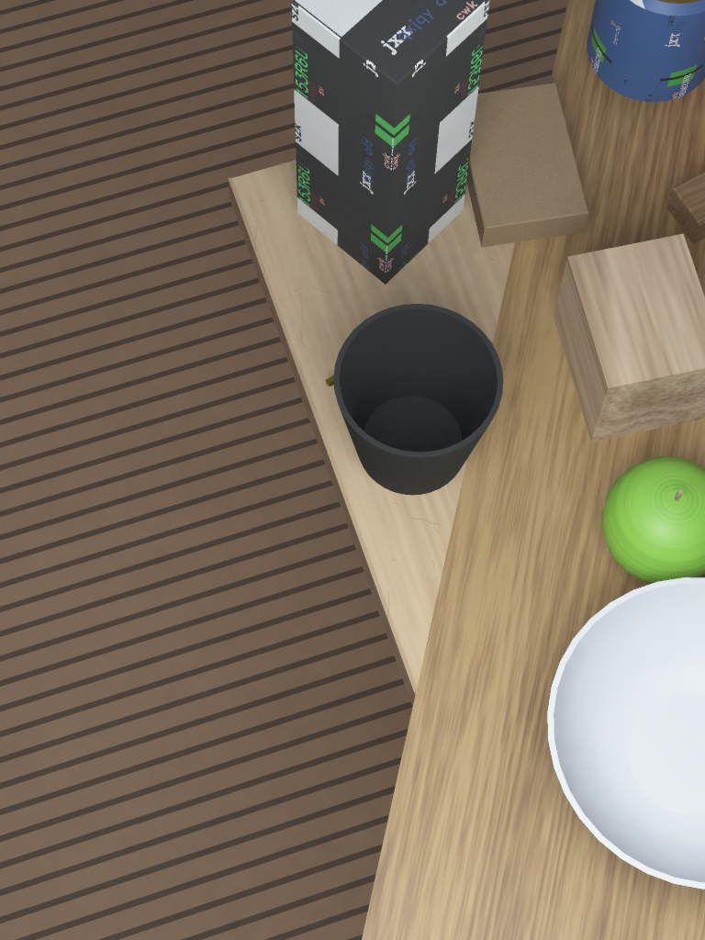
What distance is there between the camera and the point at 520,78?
2.044 m

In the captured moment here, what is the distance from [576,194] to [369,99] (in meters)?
0.194

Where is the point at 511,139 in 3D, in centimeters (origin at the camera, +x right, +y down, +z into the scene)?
(9.1, -19.0, 110.9)

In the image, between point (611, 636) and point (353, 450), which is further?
point (353, 450)

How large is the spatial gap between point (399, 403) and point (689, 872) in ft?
0.979

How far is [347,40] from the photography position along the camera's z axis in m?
0.921

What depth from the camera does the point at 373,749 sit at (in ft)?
5.788

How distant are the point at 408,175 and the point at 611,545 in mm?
220

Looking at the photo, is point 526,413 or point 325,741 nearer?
point 526,413

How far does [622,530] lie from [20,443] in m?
1.001

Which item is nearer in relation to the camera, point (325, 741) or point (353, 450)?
point (353, 450)

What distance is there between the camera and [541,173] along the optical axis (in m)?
1.100

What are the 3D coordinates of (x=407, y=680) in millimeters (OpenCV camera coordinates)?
(29, 112, 1022)

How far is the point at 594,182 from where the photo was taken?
1.125 meters

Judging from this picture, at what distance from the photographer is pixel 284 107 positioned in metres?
2.027

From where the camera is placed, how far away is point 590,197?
44.13 inches

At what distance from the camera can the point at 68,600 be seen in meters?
1.816
